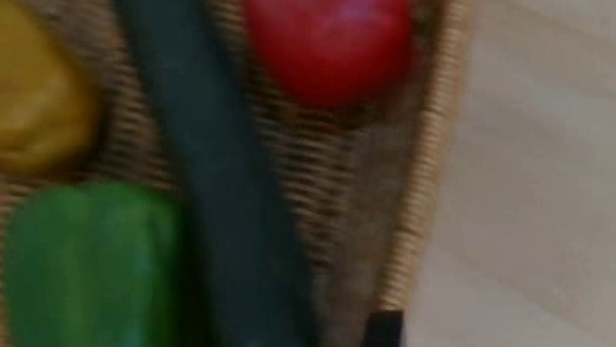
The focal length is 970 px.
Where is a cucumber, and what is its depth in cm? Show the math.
Position in the image: (255, 263)
Endpoints: (174, 163), (258, 137)
Span in pixels = √((258 − 174)² + (163 − 137)²) = 88 px
True span ≈ 3.2 cm
Distance = focal length × true span ÷ span in pixels = 970 × 3.2 ÷ 88 = 35.3 cm
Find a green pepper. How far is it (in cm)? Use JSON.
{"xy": [105, 312], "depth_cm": 33.3}
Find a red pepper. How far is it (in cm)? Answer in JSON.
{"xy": [328, 8], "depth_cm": 36.7}
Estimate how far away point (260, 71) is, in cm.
43.5
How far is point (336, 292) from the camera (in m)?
0.382
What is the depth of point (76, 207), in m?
0.345
